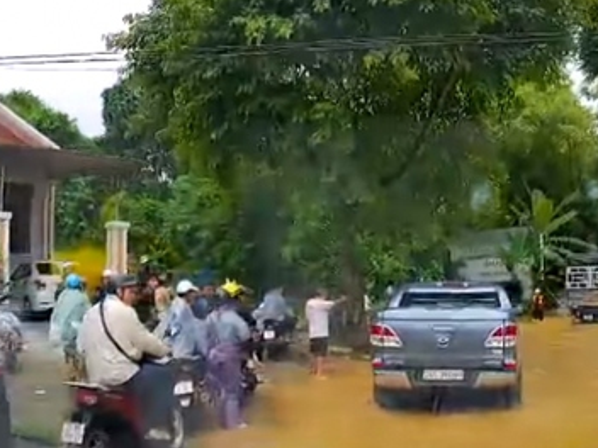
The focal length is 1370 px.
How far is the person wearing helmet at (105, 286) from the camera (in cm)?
792.0
